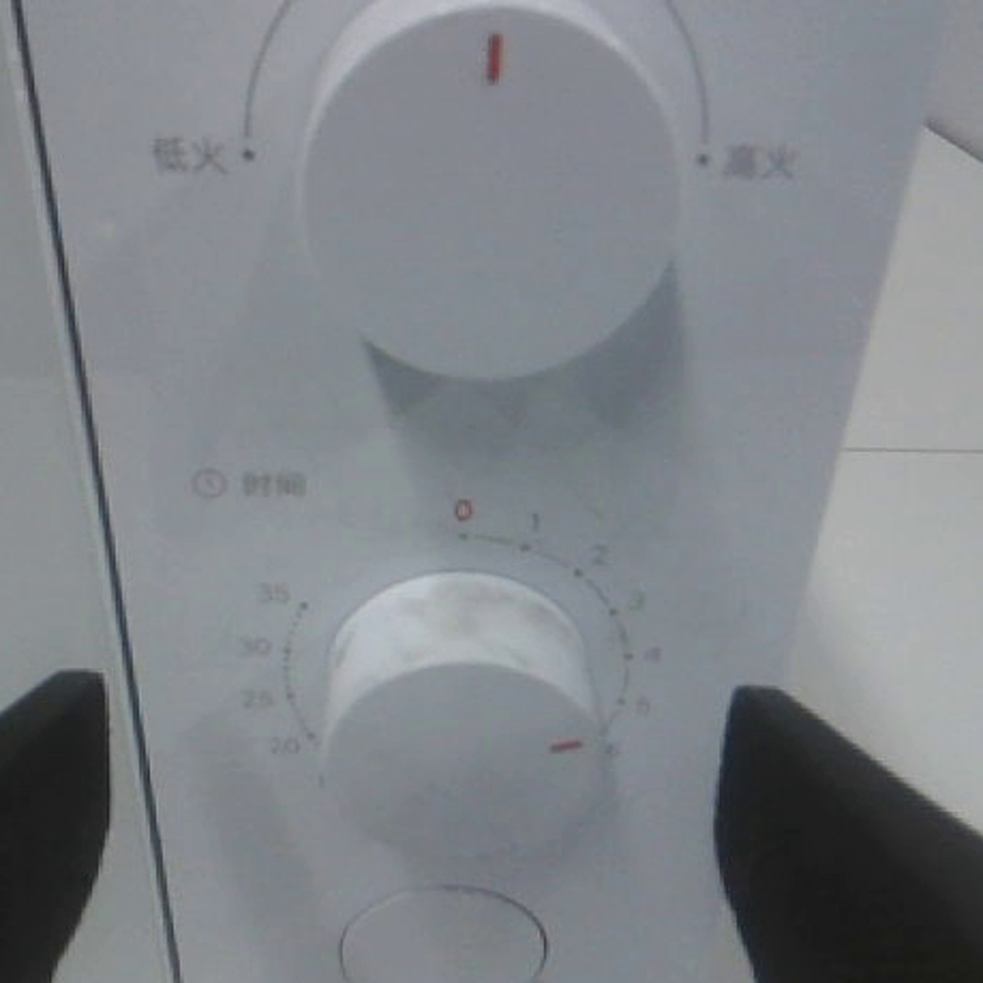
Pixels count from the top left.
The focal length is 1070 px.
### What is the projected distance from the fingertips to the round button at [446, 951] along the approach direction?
4.0 cm.

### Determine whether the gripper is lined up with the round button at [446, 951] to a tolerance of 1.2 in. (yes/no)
No.

